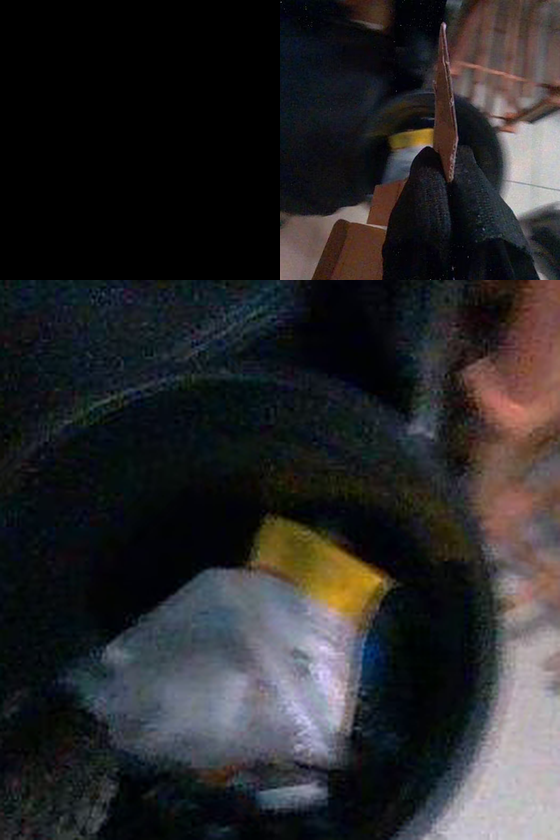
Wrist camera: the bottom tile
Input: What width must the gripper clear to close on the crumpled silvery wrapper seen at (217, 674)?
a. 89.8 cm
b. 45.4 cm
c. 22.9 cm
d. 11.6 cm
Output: d
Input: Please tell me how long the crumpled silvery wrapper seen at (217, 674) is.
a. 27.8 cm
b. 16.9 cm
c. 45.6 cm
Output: b
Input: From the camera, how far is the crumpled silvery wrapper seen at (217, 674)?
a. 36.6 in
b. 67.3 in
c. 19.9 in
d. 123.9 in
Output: c
